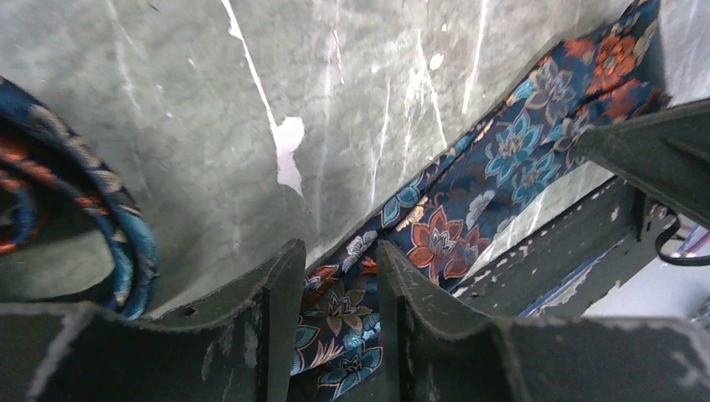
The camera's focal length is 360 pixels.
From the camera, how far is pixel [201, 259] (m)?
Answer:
The estimated depth of pixel [201, 259] from the camera is 0.144 meters.
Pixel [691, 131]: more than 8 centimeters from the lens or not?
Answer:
Yes.
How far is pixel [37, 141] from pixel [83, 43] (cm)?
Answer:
The direct distance between pixel [37, 141] and pixel [83, 43] works out to 4.1 centimeters.
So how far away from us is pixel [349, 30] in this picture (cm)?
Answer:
The range from the camera to pixel [349, 30] is 14.6 centimeters.
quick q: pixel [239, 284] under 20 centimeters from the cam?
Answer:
Yes.
